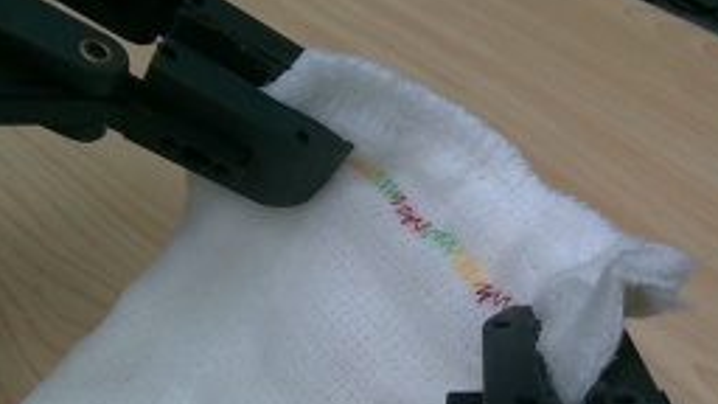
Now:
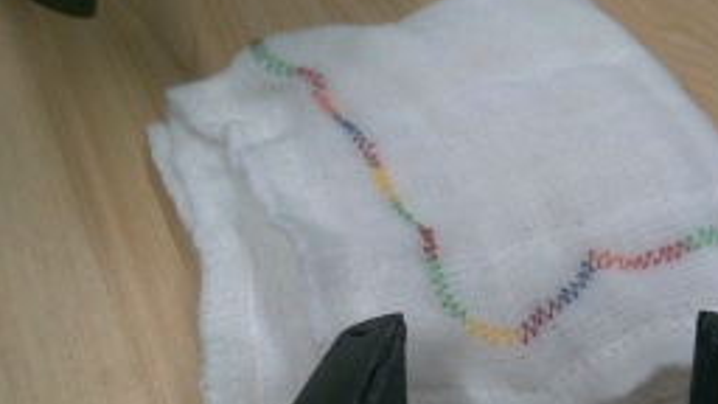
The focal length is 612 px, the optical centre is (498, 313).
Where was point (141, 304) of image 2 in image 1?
out of view
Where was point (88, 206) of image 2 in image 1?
out of view
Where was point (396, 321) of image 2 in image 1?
on the gripper
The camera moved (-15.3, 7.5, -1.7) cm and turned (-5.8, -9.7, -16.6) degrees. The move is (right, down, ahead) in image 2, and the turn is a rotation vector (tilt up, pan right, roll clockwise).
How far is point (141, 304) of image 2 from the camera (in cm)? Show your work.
Same point in image 1: out of view, so can't triangulate
Estimated depth ≈ 15.3 cm
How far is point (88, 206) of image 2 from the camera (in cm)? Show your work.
Same point in image 1: out of view, so can't triangulate
Estimated depth ≈ 16.5 cm
